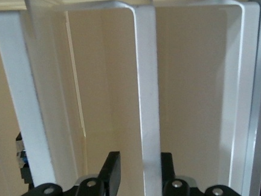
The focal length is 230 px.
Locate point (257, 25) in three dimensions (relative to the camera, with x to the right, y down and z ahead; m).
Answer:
(0.081, -0.046, 0.141)

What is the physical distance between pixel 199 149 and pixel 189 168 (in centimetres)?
4.7

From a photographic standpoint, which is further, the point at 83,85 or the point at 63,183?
the point at 83,85

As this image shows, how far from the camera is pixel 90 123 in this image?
1.657 feet

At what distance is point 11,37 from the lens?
120mm

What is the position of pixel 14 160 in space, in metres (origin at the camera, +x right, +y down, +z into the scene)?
(-0.116, 0.062, 0.250)

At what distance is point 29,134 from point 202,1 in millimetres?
132

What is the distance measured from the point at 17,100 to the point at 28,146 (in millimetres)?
29

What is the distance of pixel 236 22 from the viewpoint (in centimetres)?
14.8

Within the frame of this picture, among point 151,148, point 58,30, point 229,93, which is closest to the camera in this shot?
point 151,148

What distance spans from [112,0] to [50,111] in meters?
0.078

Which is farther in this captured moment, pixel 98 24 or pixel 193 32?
pixel 98 24

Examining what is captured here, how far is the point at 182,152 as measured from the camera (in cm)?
31.2

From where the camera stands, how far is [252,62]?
0.491ft

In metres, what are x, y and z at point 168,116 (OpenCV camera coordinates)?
(0.051, 0.025, 0.313)

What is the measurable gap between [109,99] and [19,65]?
14.59 inches

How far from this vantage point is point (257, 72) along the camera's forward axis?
151mm

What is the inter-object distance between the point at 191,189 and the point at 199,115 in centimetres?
13.8

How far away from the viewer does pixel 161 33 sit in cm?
25.8

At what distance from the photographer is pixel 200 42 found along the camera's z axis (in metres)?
0.207

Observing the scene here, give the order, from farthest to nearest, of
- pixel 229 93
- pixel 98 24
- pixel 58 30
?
pixel 98 24 → pixel 58 30 → pixel 229 93

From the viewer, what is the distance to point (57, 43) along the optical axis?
18.7cm

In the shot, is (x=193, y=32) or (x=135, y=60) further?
(x=193, y=32)
